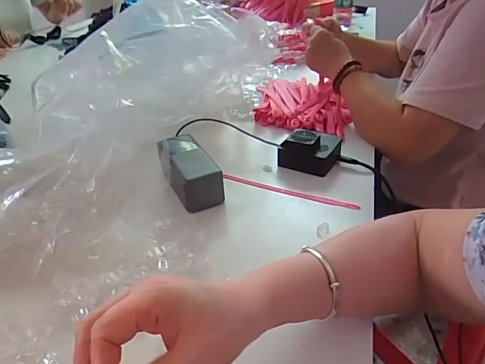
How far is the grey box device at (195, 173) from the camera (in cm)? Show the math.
Edge pixels: (169, 138), (214, 206)
True size ≈ 11.3 cm
Size in the image = √((214 - 169)² + (206 - 138)²) = 82 px
Focal length ≈ 380 px
Distance = focal length · true size / size in the image = 380 · 11.3 / 82 = 52.4 cm
